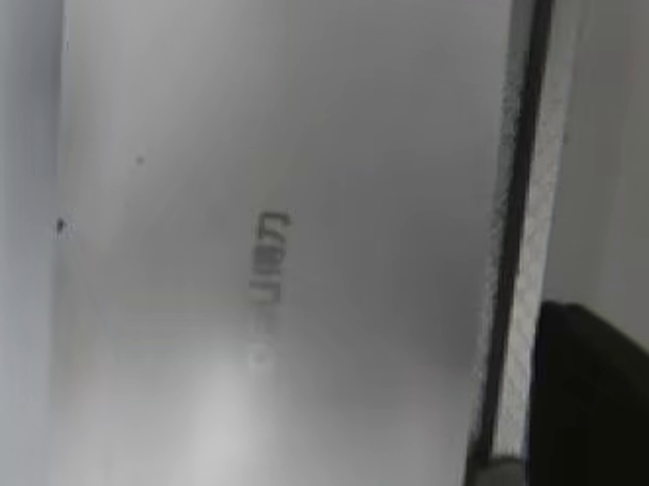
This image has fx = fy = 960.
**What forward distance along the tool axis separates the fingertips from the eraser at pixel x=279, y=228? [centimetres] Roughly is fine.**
Roughly 2 centimetres ahead of the tips.

